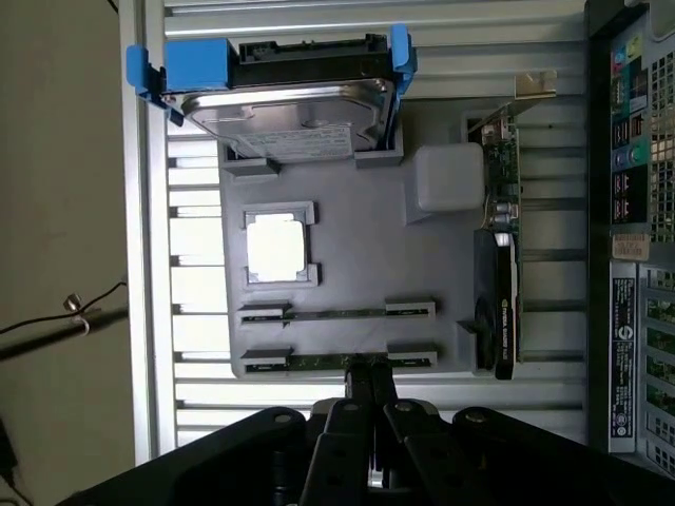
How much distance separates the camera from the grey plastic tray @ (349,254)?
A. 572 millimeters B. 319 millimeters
B.
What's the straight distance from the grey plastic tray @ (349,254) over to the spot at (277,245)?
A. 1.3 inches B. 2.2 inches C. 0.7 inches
B.
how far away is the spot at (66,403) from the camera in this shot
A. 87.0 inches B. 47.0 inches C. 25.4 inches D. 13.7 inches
B.
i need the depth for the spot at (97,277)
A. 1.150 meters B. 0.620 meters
A.
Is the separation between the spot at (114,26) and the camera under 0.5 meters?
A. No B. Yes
A.
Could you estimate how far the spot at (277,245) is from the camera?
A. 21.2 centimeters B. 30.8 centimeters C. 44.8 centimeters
B.
